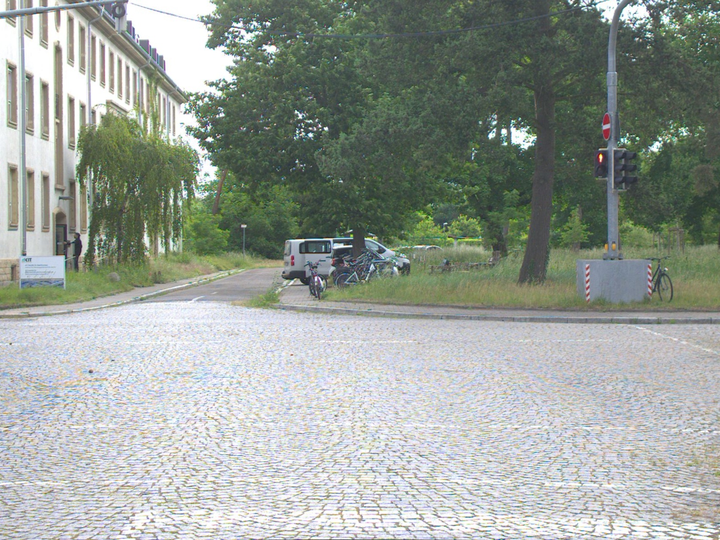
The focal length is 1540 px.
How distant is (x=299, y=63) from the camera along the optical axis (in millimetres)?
51417

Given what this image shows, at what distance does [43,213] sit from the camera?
56.2 metres

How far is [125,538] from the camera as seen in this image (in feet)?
25.8

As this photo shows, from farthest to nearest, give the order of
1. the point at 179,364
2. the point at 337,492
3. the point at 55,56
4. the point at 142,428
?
the point at 55,56 > the point at 179,364 > the point at 142,428 > the point at 337,492

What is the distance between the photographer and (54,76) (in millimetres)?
57741

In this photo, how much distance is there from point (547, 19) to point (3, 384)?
27859mm

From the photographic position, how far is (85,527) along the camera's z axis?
831 centimetres

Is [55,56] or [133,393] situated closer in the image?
[133,393]

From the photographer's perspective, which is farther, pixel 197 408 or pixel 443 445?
pixel 197 408

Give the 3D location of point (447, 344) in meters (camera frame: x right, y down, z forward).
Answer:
(1.29, 1.10, 22.92)

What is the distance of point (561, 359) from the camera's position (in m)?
20.2

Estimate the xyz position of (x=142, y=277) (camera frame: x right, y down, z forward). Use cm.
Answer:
(-805, 30, 5700)

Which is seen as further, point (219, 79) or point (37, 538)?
point (219, 79)

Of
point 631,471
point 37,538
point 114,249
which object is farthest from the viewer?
point 114,249

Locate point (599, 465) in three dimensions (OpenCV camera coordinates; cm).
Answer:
(167, 135, 1078)

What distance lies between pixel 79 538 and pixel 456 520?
6.63ft

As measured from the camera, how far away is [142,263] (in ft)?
213

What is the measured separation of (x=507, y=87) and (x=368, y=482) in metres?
27.2

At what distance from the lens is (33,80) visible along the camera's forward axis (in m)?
53.9

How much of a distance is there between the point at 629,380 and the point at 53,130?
142 feet

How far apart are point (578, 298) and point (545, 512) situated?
2520 cm

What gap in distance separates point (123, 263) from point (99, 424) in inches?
1796

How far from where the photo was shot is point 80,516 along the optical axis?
338 inches
